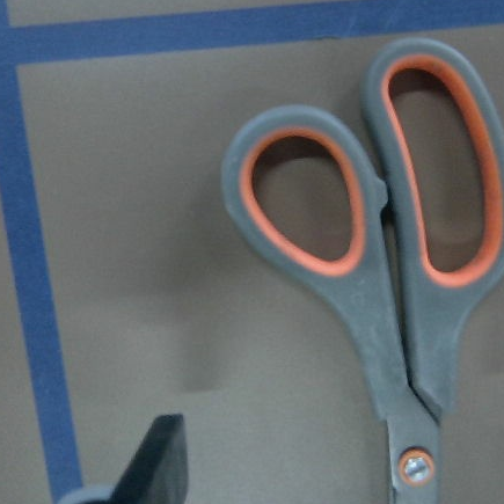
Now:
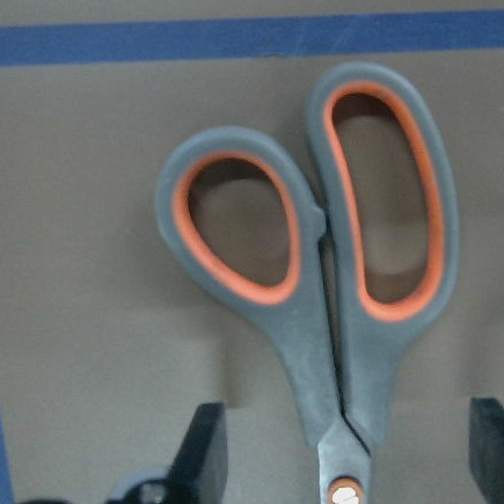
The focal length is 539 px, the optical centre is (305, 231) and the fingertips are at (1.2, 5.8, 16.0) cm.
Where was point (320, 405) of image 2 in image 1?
[389, 374]
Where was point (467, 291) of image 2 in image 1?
out of view
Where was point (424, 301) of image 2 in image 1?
[486, 266]
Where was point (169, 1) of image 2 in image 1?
out of view
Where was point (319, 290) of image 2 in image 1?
[383, 259]
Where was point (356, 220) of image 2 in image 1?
[416, 190]
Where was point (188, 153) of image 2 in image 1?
[254, 131]
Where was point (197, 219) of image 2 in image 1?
[261, 197]
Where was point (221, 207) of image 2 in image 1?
[283, 186]
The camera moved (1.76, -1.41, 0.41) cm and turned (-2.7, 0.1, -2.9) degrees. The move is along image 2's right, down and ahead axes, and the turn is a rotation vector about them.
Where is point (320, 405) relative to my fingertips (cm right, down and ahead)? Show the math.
In image 1: (389, 374)
Lens distortion: small
With the camera's turn undone = (389, 374) rotated by (2.7, -0.1, 2.9) degrees = (380, 351)
Parallax in x = 380 - 320 = 60 px
Pixels from centre = 380 - 305 = 75 px
Depth = (focal length * move right - pixels from centre * move ahead) / parallax = (539 * 1.76 - 75 * 0.41) / 60 = (948.64 - 30.75) / 60 = 917.89 / 60 = 15.3 cm
Right of the camera = (x - centre x) * depth / focal length = (320 - 305) * 15.3 / 539 = 0.4 cm
Down from the camera = (y - centre y) * depth / focal length = (405 - 231) * 15.3 / 539 = 4.9 cm
From the fingertips = (right, down, depth) - fingertips = (0.4, 4.9, 15.3) - (1.2, 5.8, 16.0) = (-0.8, -0.9, -0.7) cm
Would the fingertips close on that exact spot? yes
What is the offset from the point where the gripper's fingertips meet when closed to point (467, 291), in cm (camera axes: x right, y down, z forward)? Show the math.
In image 1: out of view, so can't triangulate
Estimated depth ≈ 15.8 cm
Right of the camera = (x - centre x) * depth / focal length = (467 - 305) * 15.8 / 539 = 4.7 cm
Down from the camera = (y - centre y) * depth / focal length = (291 - 231) * 15.8 / 539 = 1.8 cm
From the fingertips = (right, down, depth) - fingertips = (4.7, 1.8, 15.8) - (1.2, 5.8, 16.0) = (3.5, -4.0, -0.2) cm
Would the fingertips close on that exact spot? no
